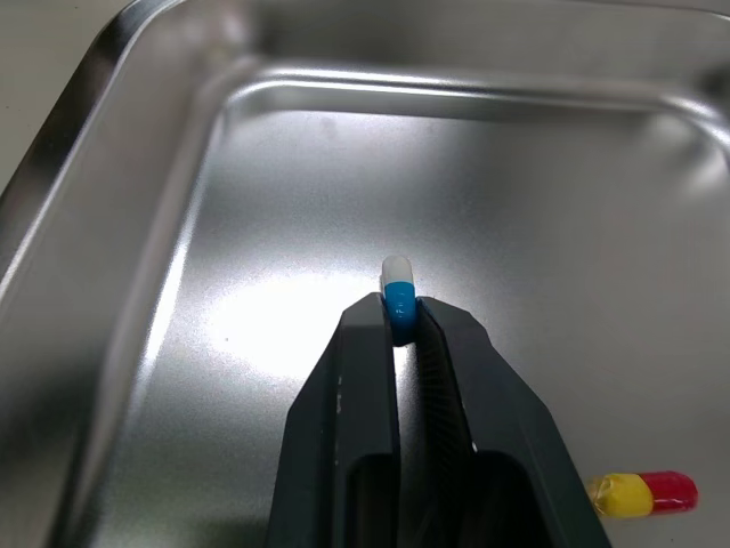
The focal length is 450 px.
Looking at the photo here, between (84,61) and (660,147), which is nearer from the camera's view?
(84,61)

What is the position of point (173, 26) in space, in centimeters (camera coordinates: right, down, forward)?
(-5.4, -6.9, 12.3)

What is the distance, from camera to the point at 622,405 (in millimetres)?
99

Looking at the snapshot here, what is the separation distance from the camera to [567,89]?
5.76 inches

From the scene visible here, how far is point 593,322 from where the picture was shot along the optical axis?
0.11 metres

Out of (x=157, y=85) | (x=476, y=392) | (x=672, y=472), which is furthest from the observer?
(x=157, y=85)

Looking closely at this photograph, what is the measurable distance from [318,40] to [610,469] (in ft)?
0.45

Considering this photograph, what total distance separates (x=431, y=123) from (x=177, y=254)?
0.09 m

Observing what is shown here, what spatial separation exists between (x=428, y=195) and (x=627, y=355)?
0.07 m

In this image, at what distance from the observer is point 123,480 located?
0.282 ft

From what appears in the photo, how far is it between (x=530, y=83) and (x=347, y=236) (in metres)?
0.08

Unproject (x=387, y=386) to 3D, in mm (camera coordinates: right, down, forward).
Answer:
(3, 17, 67)

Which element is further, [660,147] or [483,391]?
[660,147]

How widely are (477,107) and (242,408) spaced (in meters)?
0.12

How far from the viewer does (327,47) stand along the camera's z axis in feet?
0.45

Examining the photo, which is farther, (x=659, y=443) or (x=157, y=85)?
(x=157, y=85)

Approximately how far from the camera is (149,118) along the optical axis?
0.12m

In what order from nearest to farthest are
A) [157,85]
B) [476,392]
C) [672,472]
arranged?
1. [476,392]
2. [672,472]
3. [157,85]

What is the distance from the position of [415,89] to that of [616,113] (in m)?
0.07

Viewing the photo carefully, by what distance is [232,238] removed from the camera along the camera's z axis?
0.377ft

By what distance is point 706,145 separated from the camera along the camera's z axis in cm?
14.8

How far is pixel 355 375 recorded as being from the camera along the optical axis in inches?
2.72

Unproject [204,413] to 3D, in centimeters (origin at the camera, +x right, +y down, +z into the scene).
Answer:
(-3.4, 2.9, 9.3)
